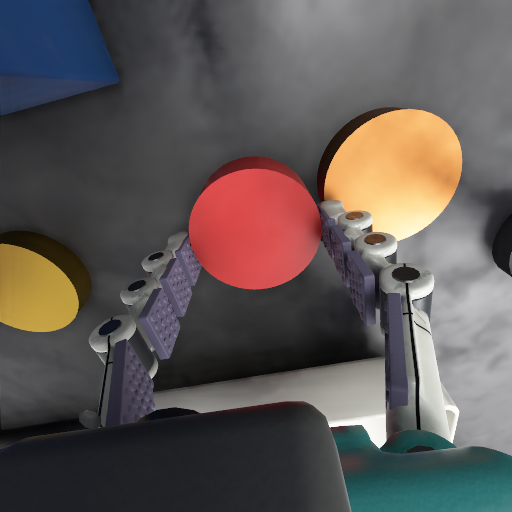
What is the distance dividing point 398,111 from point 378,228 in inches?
2.34

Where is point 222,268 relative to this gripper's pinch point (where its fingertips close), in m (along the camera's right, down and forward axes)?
(-0.019, 0.011, 0.012)

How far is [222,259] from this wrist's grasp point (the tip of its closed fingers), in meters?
0.02

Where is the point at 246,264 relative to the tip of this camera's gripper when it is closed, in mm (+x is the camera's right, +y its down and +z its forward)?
(-6, 9, 11)

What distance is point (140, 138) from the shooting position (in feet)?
0.51

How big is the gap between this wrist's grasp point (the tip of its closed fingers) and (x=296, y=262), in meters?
0.03

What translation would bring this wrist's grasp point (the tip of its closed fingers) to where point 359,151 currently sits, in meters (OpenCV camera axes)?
(0.051, -0.047, -0.008)

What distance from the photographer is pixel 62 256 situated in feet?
0.60

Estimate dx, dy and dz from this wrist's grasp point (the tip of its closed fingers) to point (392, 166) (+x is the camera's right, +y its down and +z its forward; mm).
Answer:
(69, -41, -4)

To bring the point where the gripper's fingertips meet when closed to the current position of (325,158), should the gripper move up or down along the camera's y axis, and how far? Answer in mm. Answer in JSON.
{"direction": "up", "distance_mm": 48}

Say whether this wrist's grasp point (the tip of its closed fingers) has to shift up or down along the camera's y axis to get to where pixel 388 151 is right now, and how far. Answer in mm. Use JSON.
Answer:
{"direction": "up", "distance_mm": 47}

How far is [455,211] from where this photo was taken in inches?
7.05

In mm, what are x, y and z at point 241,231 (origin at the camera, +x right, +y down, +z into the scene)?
(-8, -13, 151)

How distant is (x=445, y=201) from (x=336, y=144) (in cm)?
6.8

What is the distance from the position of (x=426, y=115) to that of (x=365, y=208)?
0.163 feet

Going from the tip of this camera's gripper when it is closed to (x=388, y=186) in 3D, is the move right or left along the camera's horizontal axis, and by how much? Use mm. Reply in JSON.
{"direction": "right", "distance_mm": 69}

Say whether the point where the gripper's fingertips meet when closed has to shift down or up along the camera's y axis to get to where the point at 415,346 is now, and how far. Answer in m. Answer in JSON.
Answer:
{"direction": "down", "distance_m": 0.025}

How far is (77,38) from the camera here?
0.11 meters

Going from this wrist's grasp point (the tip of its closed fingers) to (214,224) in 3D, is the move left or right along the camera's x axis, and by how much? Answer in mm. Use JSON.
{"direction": "left", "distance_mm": 22}

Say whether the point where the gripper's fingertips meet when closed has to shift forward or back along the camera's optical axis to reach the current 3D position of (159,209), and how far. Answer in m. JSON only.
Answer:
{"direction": "forward", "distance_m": 0.027}
